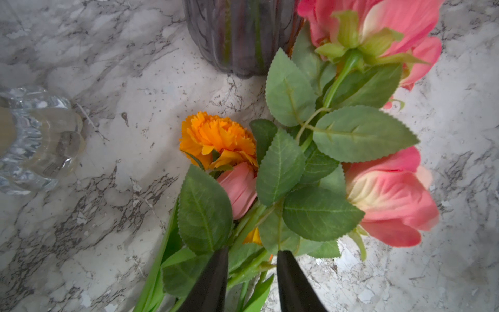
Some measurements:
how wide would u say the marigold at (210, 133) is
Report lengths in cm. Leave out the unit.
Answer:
3.6
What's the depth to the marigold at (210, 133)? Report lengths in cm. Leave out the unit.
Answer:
12.6
